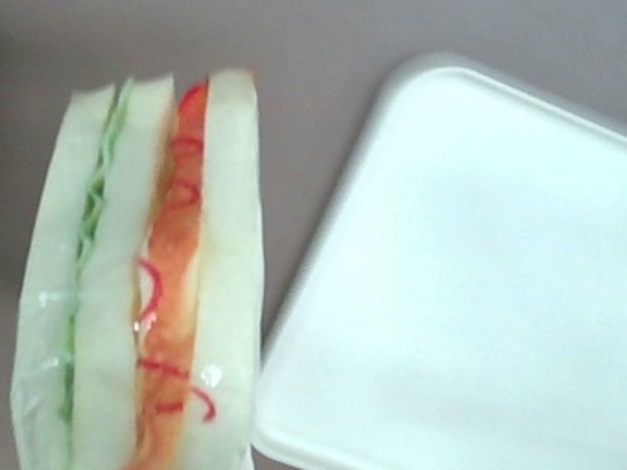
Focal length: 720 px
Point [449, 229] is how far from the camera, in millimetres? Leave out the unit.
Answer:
425
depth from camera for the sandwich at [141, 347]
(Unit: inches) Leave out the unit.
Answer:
5
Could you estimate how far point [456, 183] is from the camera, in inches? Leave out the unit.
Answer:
16
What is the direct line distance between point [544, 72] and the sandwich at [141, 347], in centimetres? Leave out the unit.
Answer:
33
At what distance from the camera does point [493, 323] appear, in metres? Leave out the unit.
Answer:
0.45
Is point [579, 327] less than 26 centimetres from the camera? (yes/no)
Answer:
No.
